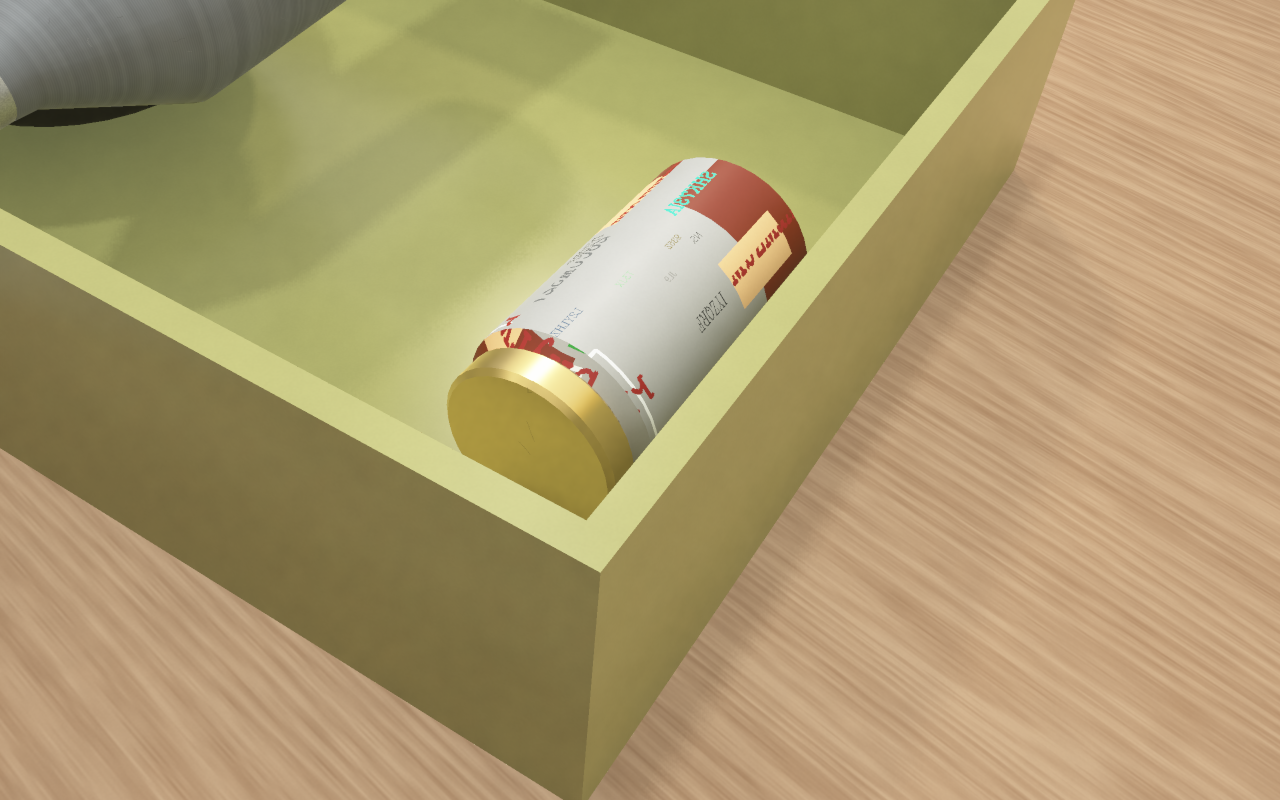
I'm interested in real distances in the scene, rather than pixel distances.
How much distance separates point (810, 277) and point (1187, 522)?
0.672ft

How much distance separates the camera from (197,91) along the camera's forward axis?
1.386 ft

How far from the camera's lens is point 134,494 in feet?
1.264

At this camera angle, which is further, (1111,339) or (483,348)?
(1111,339)

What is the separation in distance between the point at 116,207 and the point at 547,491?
261 mm

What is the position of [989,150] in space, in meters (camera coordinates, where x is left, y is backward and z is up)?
(-0.147, -0.499, 0.105)

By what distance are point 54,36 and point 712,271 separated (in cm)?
22.6

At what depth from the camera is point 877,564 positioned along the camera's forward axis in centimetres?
42.0

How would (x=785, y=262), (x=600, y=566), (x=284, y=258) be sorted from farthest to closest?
(x=284, y=258) → (x=785, y=262) → (x=600, y=566)

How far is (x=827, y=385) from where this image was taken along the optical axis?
405 mm

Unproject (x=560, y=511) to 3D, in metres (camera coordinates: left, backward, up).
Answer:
(0.018, -0.275, -0.026)

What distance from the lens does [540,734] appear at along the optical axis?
1.090 ft

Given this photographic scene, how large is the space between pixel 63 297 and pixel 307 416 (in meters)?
0.088

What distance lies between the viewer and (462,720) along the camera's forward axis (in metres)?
0.356

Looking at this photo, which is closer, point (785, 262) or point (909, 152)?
point (909, 152)

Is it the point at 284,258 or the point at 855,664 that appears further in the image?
the point at 284,258

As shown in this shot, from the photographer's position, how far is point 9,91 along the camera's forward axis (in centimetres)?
37.5

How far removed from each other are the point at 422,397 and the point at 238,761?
15.4 cm

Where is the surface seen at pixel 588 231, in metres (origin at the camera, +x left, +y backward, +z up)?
(0.023, -0.534, 0.076)

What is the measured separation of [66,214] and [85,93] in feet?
0.456

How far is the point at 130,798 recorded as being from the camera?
1.124 feet

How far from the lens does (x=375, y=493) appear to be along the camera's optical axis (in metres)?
0.297

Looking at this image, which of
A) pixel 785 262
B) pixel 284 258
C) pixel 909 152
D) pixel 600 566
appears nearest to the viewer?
pixel 600 566
